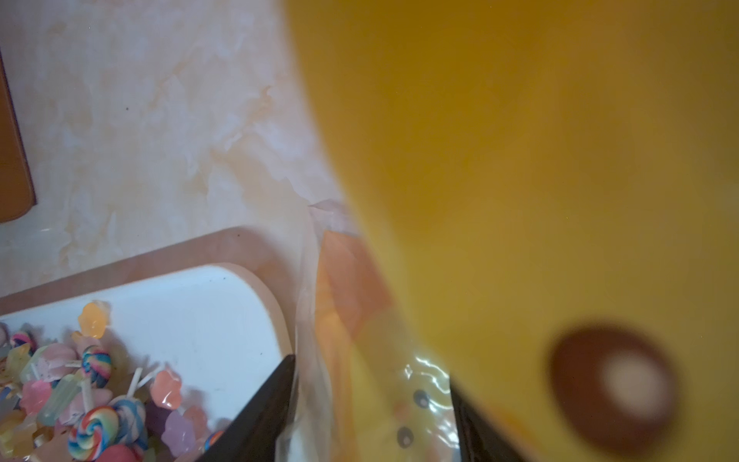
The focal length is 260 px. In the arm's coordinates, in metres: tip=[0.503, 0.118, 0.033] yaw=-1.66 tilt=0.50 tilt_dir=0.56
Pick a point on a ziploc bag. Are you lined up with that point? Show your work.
Ziploc bag: at (375, 371)
Where the gripper would land: (382, 352)
Gap right in the image ≈ -0.002 m
Gap up in the image ≈ -0.007 m
Image right, in the arm's axes = (cos(yaw), sin(yaw)) = (cos(-1.66), sin(-1.66)) = (-0.089, -0.996)
Image up, in the arm's axes = (-sin(yaw), cos(yaw)) = (0.996, -0.089)
Move = gap right × image right + gap up × image up = -0.002 × (-0.089, -0.996) + (-0.007) × (0.996, -0.089) = (-0.007, 0.003) m
New position = tip + move = (0.503, 0.118) + (-0.007, 0.003) = (0.496, 0.121) m
Distance to move = √((-0.007)² + 0.003²) = 0.008 m
Lined up (within 0.02 m)? 0.008 < 0.02, so yes
